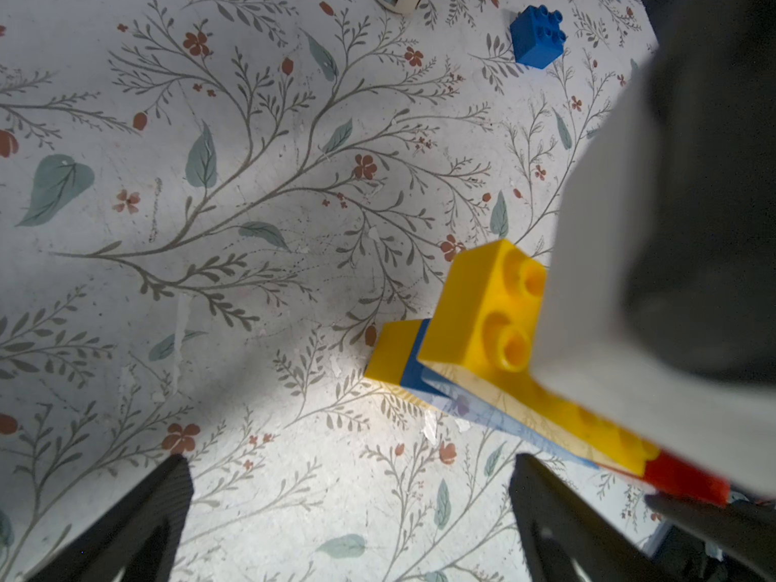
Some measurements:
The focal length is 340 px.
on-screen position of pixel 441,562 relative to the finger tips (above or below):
Below.
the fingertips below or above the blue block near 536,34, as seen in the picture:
Below.
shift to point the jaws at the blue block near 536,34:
0.14 m right / 0.12 m up.
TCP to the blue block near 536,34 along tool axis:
0.25 m.
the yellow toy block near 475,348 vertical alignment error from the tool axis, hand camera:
0.04 m up.
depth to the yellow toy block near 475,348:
0.08 m.
